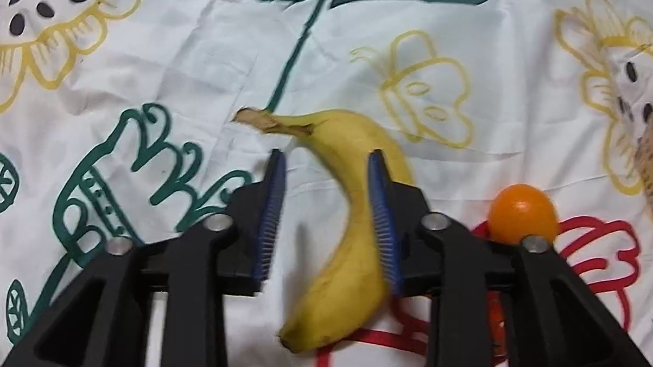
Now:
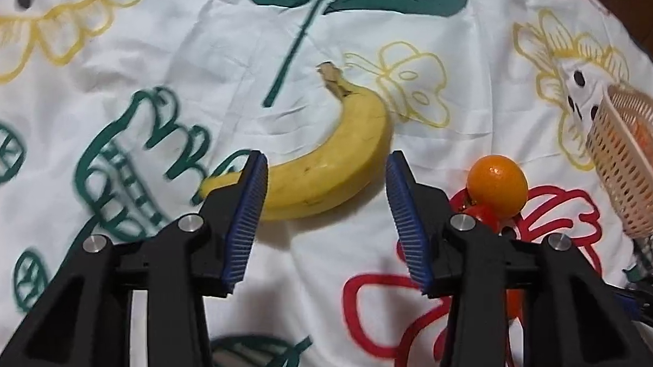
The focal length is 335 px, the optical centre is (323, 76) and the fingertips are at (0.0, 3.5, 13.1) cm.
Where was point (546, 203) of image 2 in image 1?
[580, 238]
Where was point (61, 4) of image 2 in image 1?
[52, 25]
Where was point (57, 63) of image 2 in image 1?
[49, 87]
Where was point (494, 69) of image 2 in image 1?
[531, 69]
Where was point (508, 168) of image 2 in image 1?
[536, 198]
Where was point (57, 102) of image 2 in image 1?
[48, 128]
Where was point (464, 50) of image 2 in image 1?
[496, 47]
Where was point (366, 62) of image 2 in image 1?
[376, 64]
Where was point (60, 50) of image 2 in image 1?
[51, 74]
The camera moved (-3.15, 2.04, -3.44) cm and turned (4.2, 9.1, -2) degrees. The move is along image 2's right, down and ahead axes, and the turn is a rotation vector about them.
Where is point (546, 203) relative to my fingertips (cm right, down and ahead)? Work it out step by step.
Match in image 1: (580, 238)
Lens distortion: too large to triangulate
Depth by eye ≈ 18.4 cm
Right of the camera ≈ 15.7 cm
Down from the camera ≈ 8.9 cm
Offset = (right, down, depth) - fingertips = (15.7, 8.9, 18.4) - (0.0, 3.5, 13.1) = (15.7, 5.4, 5.3) cm
Between the fingers? no
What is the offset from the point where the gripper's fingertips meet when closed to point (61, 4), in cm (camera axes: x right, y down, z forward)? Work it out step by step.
Match in image 1: (52, 25)
Lens distortion: too large to triangulate
Depth by eye ≈ 19.1 cm
Right of the camera ≈ -19.9 cm
Down from the camera ≈ -5.5 cm
Offset = (right, down, depth) - fingertips = (-19.9, -5.5, 19.1) - (0.0, 3.5, 13.1) = (-19.9, -9.0, 6.0) cm
Between the fingers? no
